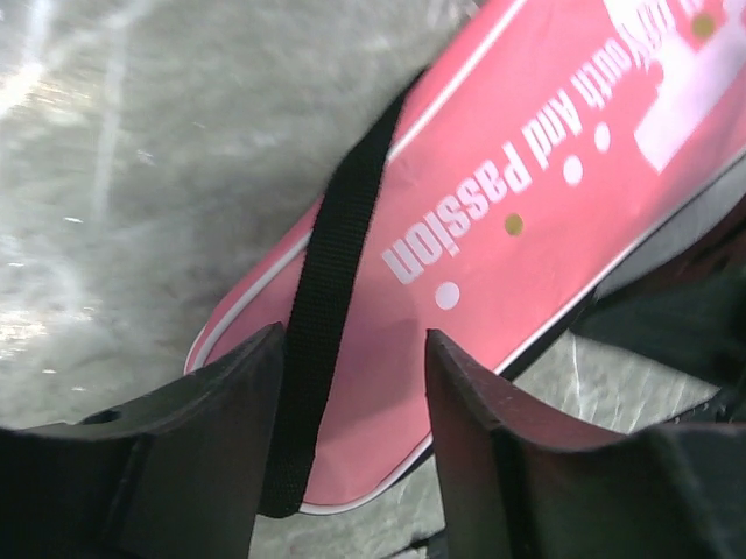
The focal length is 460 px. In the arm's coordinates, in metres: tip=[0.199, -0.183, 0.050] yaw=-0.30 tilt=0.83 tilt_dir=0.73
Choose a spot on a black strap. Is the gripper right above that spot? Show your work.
Black strap: at (345, 212)
Where the gripper would land: (334, 324)
Error right in the picture ~ 0.008 m
Error up in the picture ~ 0.039 m
Picture right, in the arm's axes = (cos(yaw), sin(yaw)) = (cos(-0.30), sin(-0.30)) = (0.955, -0.296)
Picture up, in the arm's axes = (-sin(yaw), cos(yaw)) = (0.296, 0.955)
Move = error right * picture right + error up * picture up = 0.008 * (0.955, -0.296) + 0.039 * (0.296, 0.955) = (0.019, 0.035) m
New position = tip + move = (0.199, -0.183) + (0.019, 0.035) = (0.218, -0.148) m
Distance to move = sqrt(0.019**2 + 0.035**2) = 0.040 m
Lined up (within 0.02 m)? 0.040 >= 0.02, so no
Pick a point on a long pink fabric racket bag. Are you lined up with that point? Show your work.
Long pink fabric racket bag: at (571, 121)
Where the gripper would land: (334, 324)
Error right in the picture ~ 0.103 m
Error up in the picture ~ 0.076 m
Picture right, in the arm's axes = (cos(yaw), sin(yaw)) = (cos(-0.30), sin(-0.30)) = (0.955, -0.296)
Picture up, in the arm's axes = (-sin(yaw), cos(yaw)) = (0.296, 0.955)
Move = error right * picture right + error up * picture up = 0.103 * (0.955, -0.296) + 0.076 * (0.296, 0.955) = (0.121, 0.042) m
New position = tip + move = (0.199, -0.183) + (0.121, 0.042) = (0.320, -0.141) m
Distance to move = sqrt(0.121**2 + 0.042**2) = 0.128 m
Lined up (within 0.02 m)? 0.128 >= 0.02, so no
